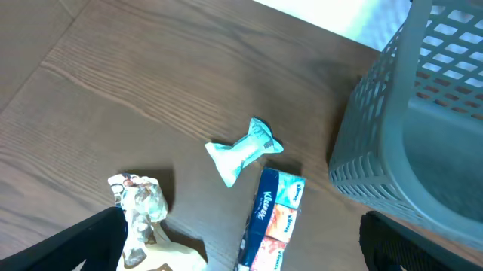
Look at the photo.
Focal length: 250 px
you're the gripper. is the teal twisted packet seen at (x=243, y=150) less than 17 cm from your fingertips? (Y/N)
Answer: N
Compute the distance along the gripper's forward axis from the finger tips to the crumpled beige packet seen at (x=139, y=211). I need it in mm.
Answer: 223 mm more.
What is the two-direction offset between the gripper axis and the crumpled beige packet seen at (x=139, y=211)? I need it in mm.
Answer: The sideways and vertical offset from the gripper's axis to the crumpled beige packet seen at (x=139, y=211) is 162 mm left and 205 mm down.
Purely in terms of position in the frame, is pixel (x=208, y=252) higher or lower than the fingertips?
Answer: In the frame, pixel (x=208, y=252) appears lower than the fingertips.
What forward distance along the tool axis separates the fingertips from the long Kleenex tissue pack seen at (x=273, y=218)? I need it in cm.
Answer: Still 21.9 cm.
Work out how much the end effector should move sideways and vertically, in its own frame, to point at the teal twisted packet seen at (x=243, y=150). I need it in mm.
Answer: Aligning the claw with the teal twisted packet seen at (x=243, y=150) in the gripper's frame takes 1 mm right and 140 mm down.
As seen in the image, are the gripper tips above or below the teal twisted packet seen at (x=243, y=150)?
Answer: The gripper tips appear below the teal twisted packet seen at (x=243, y=150) in the image.
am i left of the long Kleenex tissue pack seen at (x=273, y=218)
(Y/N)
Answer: Y
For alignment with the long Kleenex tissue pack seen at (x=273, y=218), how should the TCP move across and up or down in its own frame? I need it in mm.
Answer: The gripper should go 49 mm right and 215 mm down.
